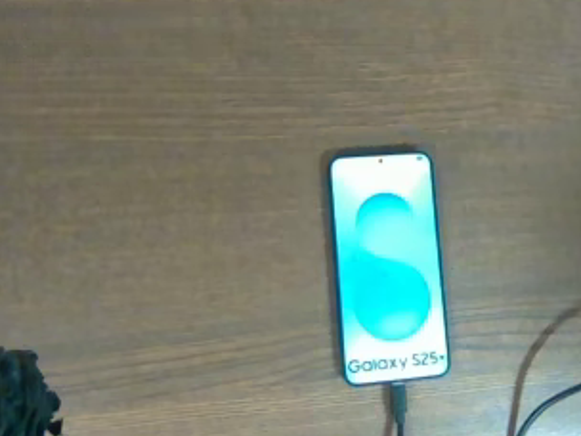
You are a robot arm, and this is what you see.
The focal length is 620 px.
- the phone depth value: 44 cm
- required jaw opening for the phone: 7 cm
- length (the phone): 16 cm
